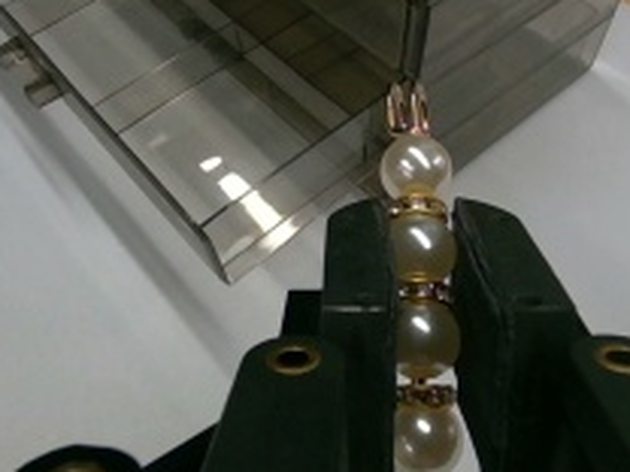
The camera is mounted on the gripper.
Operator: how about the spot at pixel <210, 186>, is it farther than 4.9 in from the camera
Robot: yes
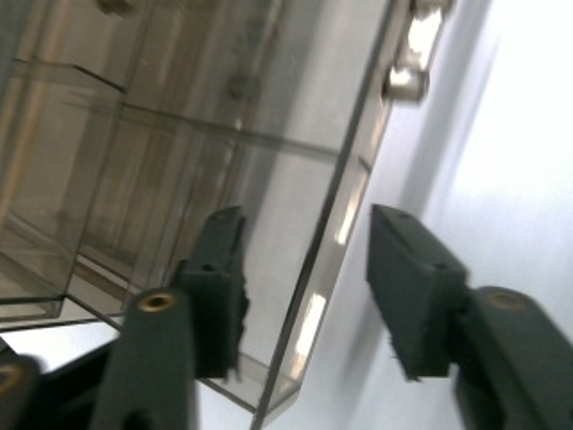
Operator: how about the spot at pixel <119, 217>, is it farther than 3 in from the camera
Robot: yes
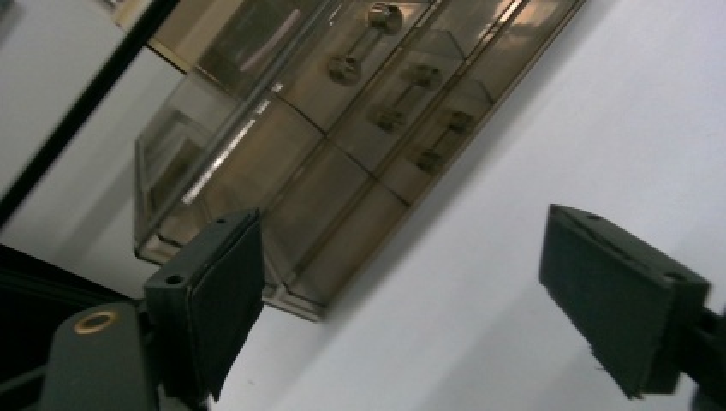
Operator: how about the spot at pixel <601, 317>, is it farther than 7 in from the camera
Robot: no
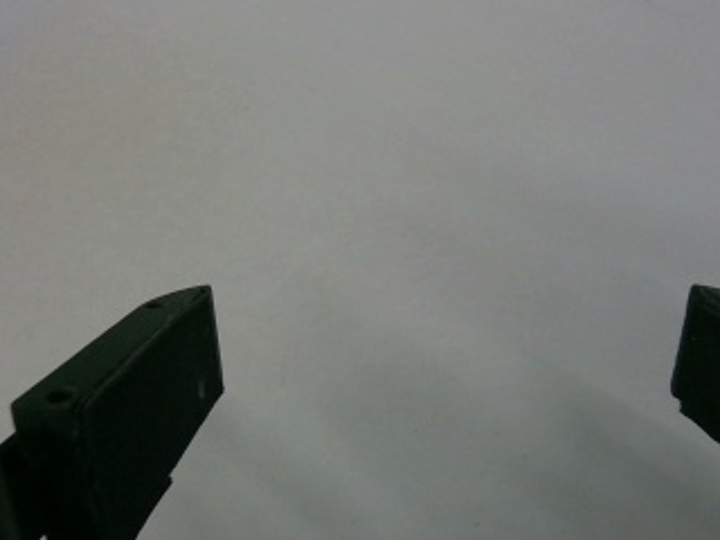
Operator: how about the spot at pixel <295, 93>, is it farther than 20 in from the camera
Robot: no
